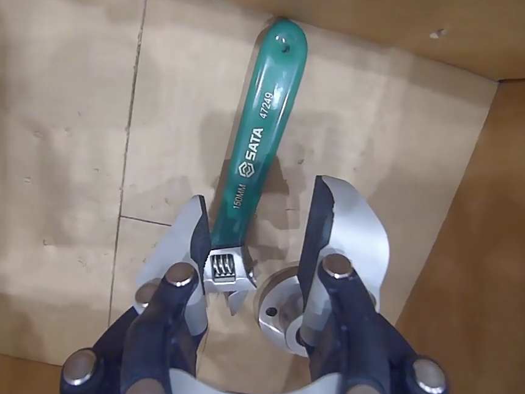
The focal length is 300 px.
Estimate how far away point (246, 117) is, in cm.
13.1
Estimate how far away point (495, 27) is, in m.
0.082
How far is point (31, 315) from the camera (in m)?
0.165
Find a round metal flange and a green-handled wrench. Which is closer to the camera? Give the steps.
Round metal flange: at (279, 302), depth ≈ 16.0 cm
Green-handled wrench: at (282, 55), depth ≈ 12.3 cm
Compare the depths: 12.3 < 16.0
Closer to the camera: green-handled wrench
